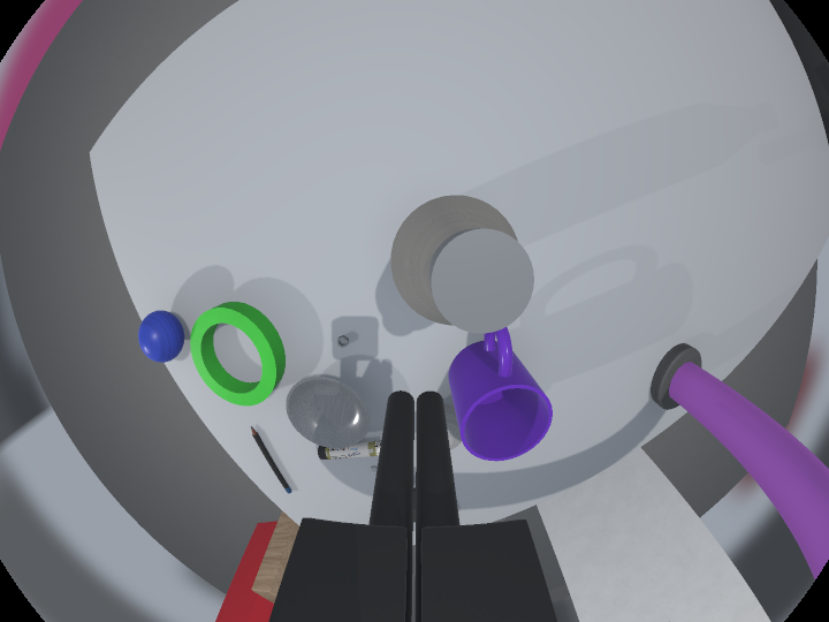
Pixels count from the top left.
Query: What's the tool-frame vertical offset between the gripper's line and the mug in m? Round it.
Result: 0.10m down.
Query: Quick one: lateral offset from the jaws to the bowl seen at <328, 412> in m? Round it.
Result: 0.09m left.
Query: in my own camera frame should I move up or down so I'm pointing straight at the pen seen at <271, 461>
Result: Down.
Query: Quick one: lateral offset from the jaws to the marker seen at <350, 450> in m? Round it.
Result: 0.07m left.
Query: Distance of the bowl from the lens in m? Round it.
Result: Approximately 0.29m.
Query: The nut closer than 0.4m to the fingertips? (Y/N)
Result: Y.
